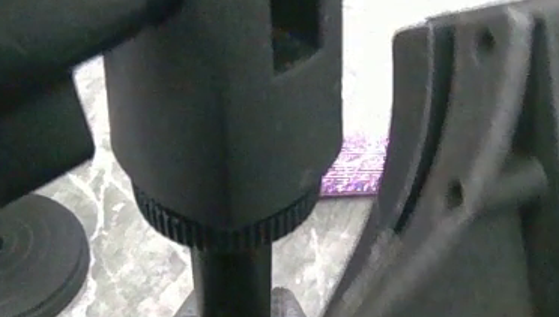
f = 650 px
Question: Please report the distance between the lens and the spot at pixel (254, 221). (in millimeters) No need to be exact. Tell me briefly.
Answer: Roughly 86 mm.

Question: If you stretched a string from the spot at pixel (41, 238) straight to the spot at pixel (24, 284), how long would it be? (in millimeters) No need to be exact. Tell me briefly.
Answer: Looks like 36 mm.

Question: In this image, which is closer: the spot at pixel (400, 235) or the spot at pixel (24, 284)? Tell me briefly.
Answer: That would be the spot at pixel (400, 235).

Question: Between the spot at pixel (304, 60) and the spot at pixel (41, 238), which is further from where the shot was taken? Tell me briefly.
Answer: The spot at pixel (41, 238), I'd say.

